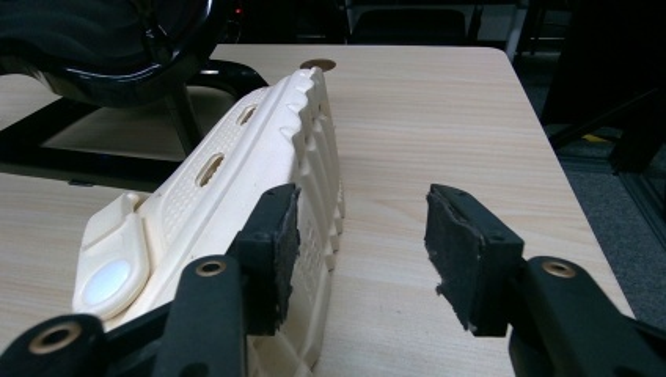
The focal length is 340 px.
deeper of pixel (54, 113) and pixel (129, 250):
pixel (54, 113)
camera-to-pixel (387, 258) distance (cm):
21.8
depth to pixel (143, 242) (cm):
12.3
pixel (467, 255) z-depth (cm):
7.6
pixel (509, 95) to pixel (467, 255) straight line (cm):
36.0
